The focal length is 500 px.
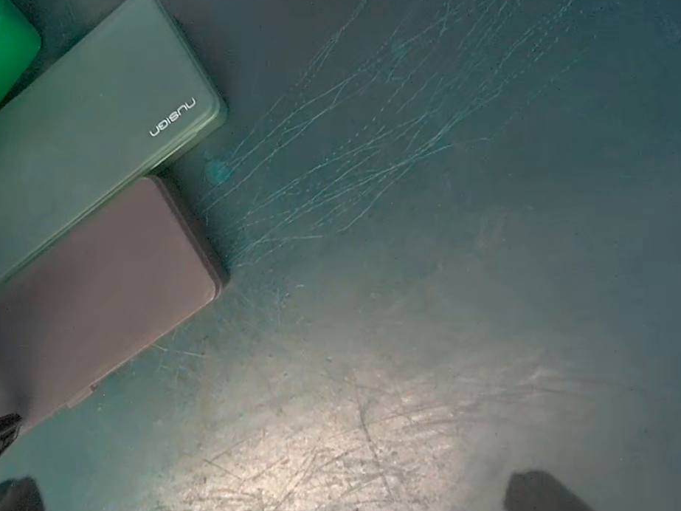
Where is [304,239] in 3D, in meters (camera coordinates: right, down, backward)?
(-0.021, -0.008, -0.259)

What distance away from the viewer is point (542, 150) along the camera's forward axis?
0.828ft

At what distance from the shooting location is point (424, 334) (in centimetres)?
26.1

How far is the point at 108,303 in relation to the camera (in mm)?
239

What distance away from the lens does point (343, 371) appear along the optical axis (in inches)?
10.38

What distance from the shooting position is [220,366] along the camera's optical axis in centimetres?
26.5

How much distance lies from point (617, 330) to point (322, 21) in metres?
0.198

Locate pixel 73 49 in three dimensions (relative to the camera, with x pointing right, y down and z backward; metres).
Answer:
(-0.136, -0.097, -0.230)

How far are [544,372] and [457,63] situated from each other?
5.72 inches

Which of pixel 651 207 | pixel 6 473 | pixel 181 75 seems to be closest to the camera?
pixel 181 75

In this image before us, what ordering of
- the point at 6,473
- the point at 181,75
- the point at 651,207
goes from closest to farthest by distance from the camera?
the point at 181,75
the point at 651,207
the point at 6,473

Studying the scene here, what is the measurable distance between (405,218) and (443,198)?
2.0cm

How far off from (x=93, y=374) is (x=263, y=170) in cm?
13.3

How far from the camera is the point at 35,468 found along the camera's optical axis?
0.273 m

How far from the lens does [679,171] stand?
0.825 ft

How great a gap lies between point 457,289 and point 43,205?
0.216m

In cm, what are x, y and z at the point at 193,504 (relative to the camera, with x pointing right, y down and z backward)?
(-8.4, 12.9, -27.2)

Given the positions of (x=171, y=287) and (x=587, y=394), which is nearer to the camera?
(x=171, y=287)

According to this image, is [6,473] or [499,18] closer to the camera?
[499,18]

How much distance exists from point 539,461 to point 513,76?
174 millimetres

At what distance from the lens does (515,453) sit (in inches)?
10.39

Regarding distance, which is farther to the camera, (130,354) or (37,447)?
(37,447)

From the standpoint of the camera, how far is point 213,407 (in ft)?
0.878
